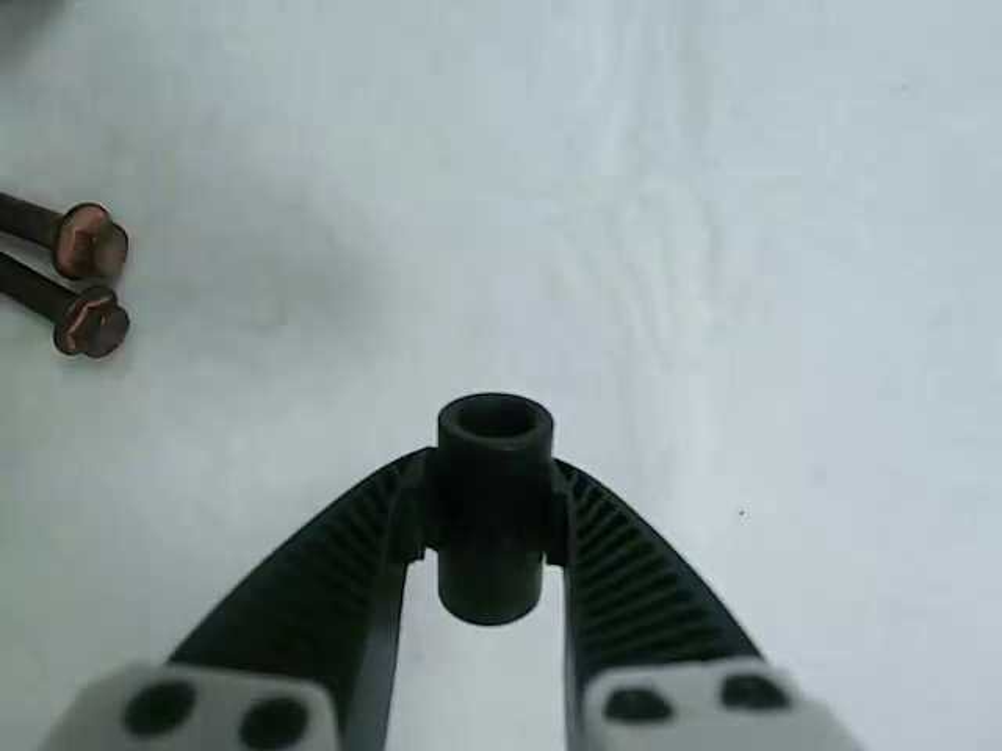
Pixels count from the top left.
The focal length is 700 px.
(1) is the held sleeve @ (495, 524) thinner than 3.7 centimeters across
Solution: Yes
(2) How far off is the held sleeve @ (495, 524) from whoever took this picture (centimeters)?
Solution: 12.0
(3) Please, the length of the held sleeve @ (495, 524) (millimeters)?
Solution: 43
